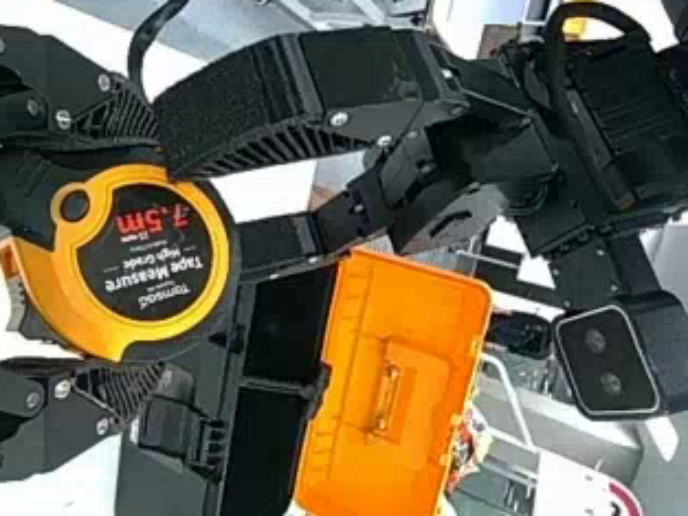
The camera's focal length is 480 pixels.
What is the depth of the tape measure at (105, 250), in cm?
16.5
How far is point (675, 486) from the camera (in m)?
4.093
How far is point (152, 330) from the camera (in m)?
0.167
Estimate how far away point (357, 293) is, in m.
0.600
